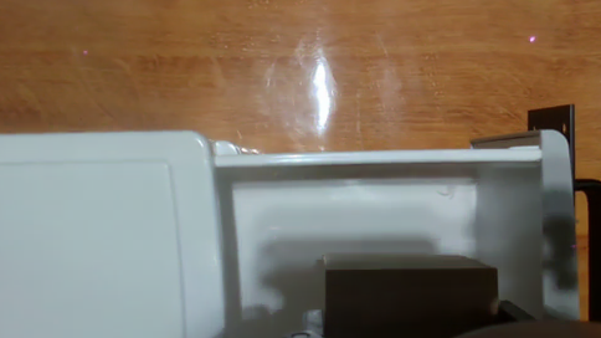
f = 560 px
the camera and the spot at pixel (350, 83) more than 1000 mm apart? no
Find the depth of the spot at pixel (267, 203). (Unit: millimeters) 306 mm
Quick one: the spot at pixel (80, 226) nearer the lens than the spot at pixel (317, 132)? yes
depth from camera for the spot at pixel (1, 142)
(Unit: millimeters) 209 mm
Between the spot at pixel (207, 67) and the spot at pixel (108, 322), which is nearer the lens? the spot at pixel (108, 322)
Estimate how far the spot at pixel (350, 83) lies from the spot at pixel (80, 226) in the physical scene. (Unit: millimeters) 247 mm
